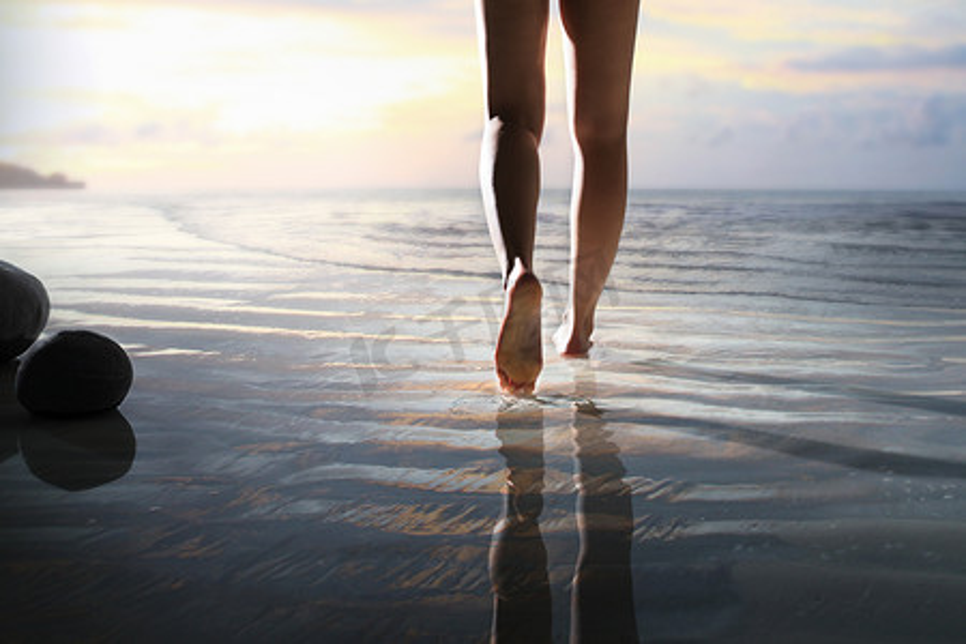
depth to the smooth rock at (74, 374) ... 2.36 m
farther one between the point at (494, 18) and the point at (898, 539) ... the point at (494, 18)
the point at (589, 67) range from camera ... 2.64 m
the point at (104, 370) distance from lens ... 2.38 m
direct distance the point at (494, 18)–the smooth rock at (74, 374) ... 0.94 m
